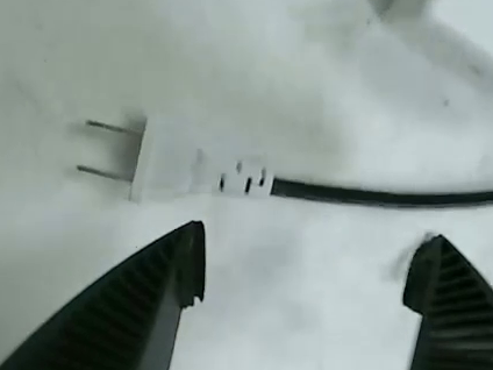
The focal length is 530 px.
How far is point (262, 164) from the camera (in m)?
0.153
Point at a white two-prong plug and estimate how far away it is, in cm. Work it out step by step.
Position in the image: (181, 161)
Opposite edges: (179, 120), (182, 195)
Size in the image = sqrt((182 - 179)^2 + (195 - 120)^2) = 75 px
Physical size: about 2.2 cm
Distance from the camera = focal length * physical size / size in the image = 530 * 2.2 / 75 = 15.5 cm
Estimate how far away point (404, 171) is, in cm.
15.2
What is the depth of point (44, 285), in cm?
16.0
